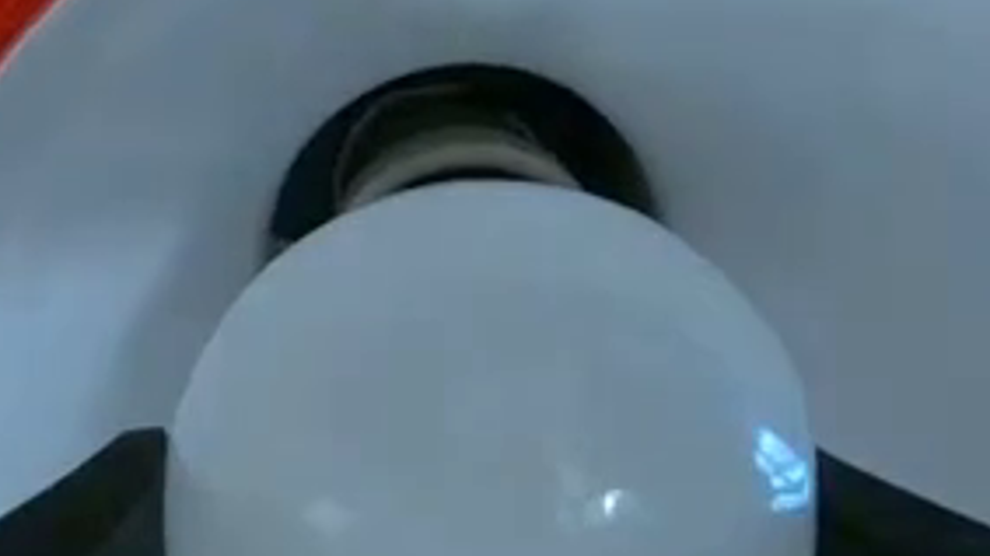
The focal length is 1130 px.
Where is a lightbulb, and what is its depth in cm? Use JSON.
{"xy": [491, 522], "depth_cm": 8.8}
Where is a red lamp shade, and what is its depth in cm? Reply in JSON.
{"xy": [533, 54], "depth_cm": 10.1}
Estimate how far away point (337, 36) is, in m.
0.098
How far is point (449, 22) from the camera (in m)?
0.098
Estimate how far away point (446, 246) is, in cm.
9.0
